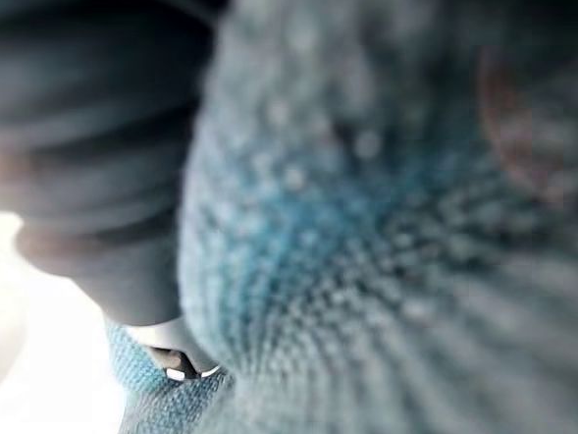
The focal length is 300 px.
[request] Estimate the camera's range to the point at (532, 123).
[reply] Estimated at 3.8 centimeters.
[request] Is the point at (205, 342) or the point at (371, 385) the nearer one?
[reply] Going with the point at (371, 385).
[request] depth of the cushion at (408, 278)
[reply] The depth is 3.8 centimeters.
